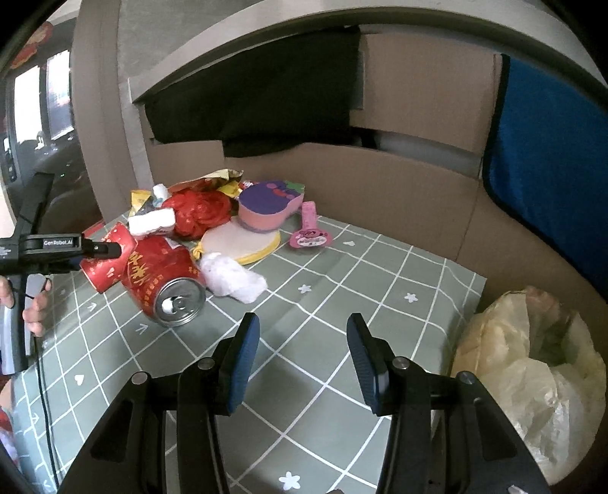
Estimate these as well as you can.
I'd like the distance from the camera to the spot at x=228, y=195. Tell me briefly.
Approximately 314mm.
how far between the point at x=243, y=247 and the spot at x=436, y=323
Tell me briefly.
I get 223mm.
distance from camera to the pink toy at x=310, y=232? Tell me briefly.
The camera is 288mm from the pink toy at x=310, y=232.
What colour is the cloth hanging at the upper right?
Blue with a black edge.
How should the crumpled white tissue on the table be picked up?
Pinch it gently from above.
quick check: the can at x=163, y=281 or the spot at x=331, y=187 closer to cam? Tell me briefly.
The closer one is the can at x=163, y=281.
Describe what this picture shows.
Two dark gripper fingers reach over a table with a grid-patterned cloth, where cans, wrappers and other small items are piled at the left, while another hand-held gripper is at the left edge and a plastic bag stands at the right.
